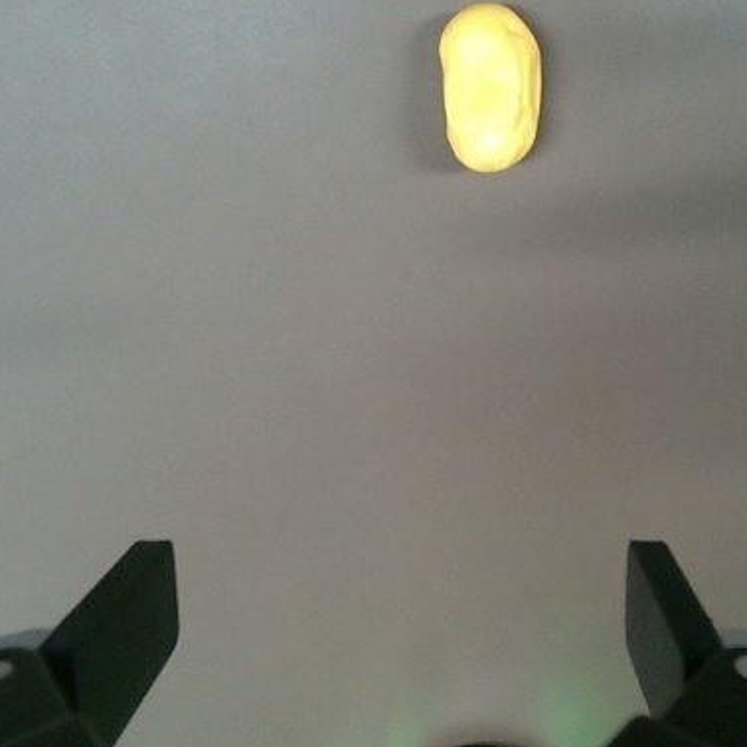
(1) What's your best estimate of how long the potato located at (x=495, y=87) is? Reply in plain English.
Solution: Probably 0.089 metres.
(2) Could you tell me the width of the potato located at (x=495, y=87)? Reply in plain English.
Solution: Around 0.055 metres, I'd say.
(3) Tell me how far into the scene the potato located at (x=495, y=87) sits, measured from the camera. Reply in plain English.
Solution: Approximately 0.415 metres.
